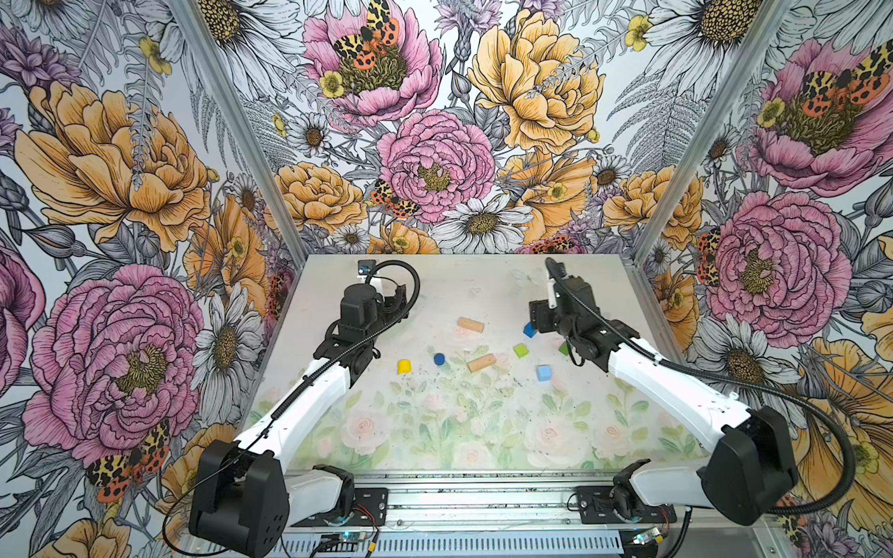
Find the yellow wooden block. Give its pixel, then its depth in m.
(404, 366), 0.960 m
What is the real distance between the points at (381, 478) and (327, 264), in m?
0.709
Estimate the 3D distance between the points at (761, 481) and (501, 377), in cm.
58.3
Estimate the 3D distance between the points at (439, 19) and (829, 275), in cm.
91.3
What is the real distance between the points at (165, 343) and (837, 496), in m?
1.045
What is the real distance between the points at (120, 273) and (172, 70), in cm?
41.4
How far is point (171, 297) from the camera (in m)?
0.693
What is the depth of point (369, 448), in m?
0.831
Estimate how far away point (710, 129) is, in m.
0.907
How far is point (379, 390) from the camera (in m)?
0.918
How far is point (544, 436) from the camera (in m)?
0.854
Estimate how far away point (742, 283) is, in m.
0.843
